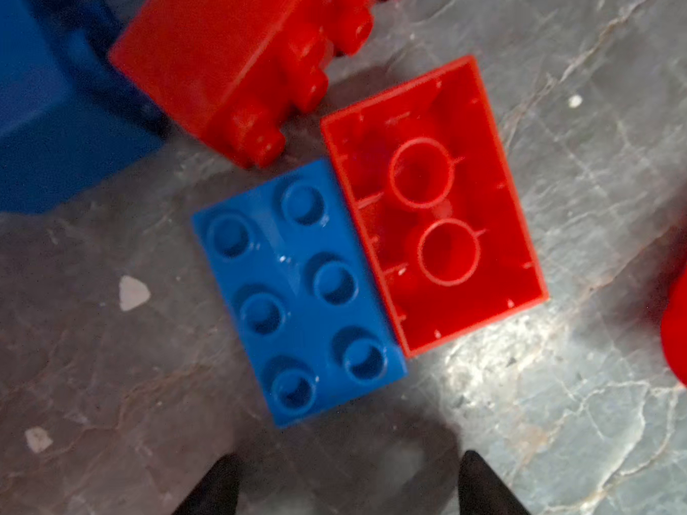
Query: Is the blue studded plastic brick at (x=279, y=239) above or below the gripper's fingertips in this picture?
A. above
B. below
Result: A
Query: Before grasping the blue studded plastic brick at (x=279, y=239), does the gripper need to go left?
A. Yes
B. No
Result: A
